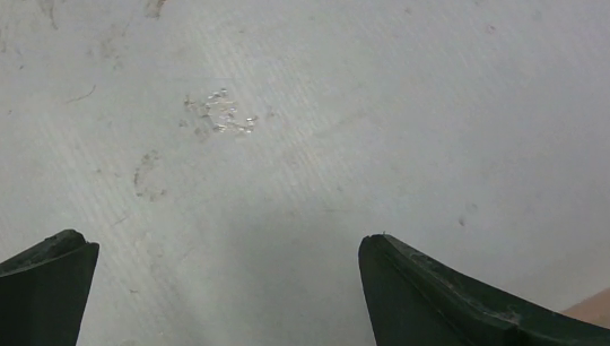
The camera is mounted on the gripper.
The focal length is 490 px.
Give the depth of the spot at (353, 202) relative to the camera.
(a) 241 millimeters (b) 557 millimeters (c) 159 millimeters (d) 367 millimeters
(a) 241 millimeters
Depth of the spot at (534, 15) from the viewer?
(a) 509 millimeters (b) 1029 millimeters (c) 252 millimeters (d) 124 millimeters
(c) 252 millimeters
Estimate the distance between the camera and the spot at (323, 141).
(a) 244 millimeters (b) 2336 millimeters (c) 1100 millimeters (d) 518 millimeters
(a) 244 millimeters
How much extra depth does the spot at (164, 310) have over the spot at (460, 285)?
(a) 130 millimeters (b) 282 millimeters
(a) 130 millimeters
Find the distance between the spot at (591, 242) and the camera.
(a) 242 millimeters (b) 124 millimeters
(a) 242 millimeters
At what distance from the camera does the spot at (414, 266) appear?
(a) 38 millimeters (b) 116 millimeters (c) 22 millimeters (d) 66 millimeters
(b) 116 millimeters
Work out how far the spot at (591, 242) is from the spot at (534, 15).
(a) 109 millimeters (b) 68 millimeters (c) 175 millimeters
(a) 109 millimeters
